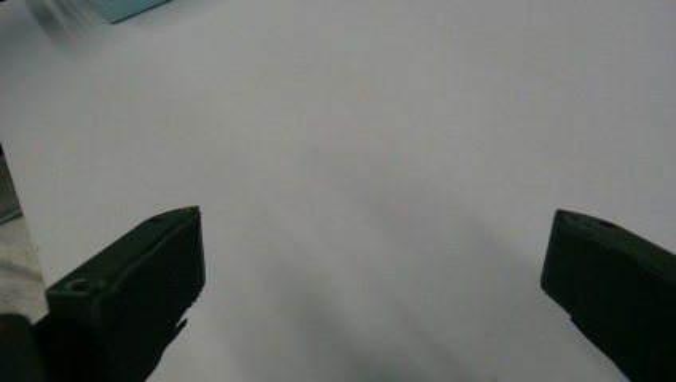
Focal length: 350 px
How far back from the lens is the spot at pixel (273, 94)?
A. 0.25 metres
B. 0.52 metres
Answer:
A.
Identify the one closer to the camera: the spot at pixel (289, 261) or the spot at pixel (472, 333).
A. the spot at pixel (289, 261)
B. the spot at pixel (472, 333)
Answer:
B.
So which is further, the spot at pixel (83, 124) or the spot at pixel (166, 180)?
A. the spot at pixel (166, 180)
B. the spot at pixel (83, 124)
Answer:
B.
